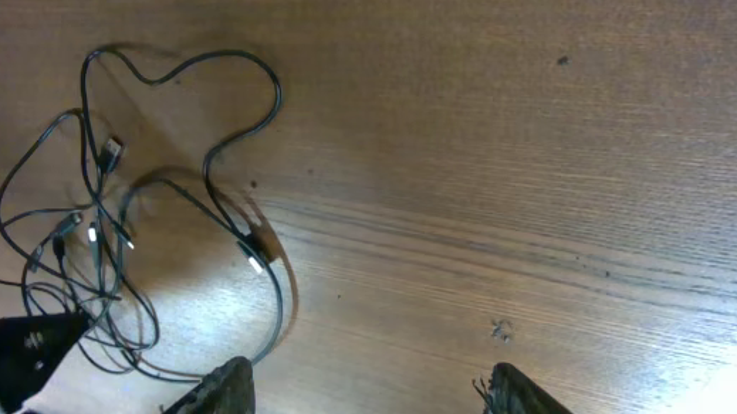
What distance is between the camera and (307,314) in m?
0.36

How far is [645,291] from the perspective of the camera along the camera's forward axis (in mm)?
253

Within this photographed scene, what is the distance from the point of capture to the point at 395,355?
0.34 metres

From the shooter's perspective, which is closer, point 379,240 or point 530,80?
point 530,80

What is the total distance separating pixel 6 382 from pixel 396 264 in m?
0.30

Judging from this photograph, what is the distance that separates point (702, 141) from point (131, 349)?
1.684ft

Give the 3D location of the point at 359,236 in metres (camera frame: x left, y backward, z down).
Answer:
(0.006, -0.319, 0.020)

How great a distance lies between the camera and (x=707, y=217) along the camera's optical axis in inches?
9.07

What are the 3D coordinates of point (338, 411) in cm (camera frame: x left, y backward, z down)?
(2.5, -38.2, 17.2)

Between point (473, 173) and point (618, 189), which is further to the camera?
point (473, 173)

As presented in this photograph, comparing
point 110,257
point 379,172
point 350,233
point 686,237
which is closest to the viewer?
point 686,237

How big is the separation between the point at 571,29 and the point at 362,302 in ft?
0.72

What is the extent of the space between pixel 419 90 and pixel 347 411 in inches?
10.43

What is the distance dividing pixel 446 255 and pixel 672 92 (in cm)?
15.1

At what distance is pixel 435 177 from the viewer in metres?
0.28

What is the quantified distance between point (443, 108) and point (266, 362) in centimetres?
26.7

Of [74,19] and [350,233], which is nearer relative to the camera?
[350,233]

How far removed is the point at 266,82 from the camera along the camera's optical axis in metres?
0.31

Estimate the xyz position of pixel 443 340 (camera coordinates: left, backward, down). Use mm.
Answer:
(-52, -317, 93)

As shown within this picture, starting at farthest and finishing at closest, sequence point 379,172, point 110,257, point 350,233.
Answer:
point 110,257 > point 350,233 > point 379,172

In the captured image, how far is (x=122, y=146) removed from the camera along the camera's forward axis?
1.266ft

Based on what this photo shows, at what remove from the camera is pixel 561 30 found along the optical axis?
0.762 ft

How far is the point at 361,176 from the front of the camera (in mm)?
304
